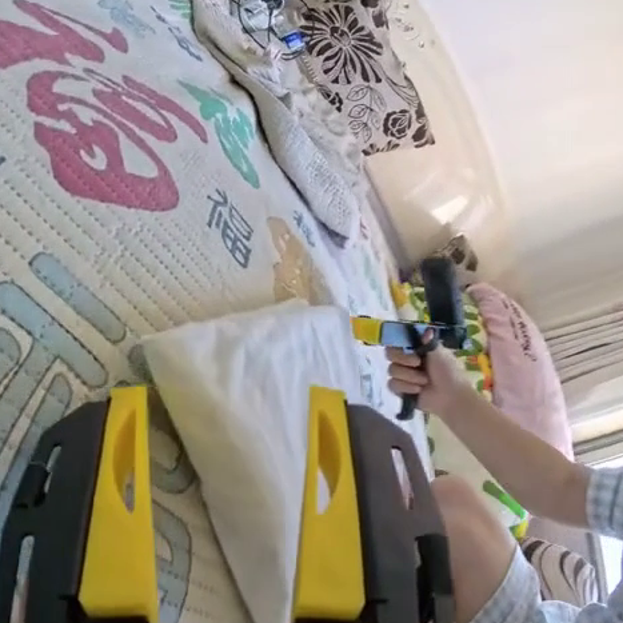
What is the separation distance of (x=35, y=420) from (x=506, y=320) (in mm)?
1509

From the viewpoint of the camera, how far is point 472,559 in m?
0.476

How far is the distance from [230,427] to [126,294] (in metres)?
0.085

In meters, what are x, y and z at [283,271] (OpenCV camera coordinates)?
(-0.028, -0.041, 0.387)

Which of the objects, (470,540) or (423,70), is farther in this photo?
(423,70)

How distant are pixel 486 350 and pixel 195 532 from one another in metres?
1.338

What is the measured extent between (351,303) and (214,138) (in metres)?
0.338

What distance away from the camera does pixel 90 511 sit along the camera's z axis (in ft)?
0.203

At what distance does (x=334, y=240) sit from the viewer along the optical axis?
0.669m

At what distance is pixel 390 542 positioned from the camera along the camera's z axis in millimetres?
70

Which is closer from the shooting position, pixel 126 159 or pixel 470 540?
pixel 126 159

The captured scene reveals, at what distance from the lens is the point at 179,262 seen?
0.728ft

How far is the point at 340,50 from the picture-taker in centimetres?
106.0

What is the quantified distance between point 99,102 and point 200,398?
0.699ft

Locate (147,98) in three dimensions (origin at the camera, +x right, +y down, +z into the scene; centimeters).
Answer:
(-12.6, -18.6, 27.1)

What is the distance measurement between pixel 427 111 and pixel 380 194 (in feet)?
1.370

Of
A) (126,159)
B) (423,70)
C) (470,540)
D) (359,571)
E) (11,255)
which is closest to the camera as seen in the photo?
(359,571)

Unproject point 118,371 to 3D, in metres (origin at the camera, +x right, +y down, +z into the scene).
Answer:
(-0.085, 0.025, 0.148)

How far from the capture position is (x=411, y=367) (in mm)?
486

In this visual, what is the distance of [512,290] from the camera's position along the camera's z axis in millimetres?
2007

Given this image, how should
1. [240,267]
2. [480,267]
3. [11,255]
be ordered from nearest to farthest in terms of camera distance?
[11,255], [240,267], [480,267]

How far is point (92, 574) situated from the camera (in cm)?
5.0

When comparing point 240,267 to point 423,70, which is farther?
point 423,70
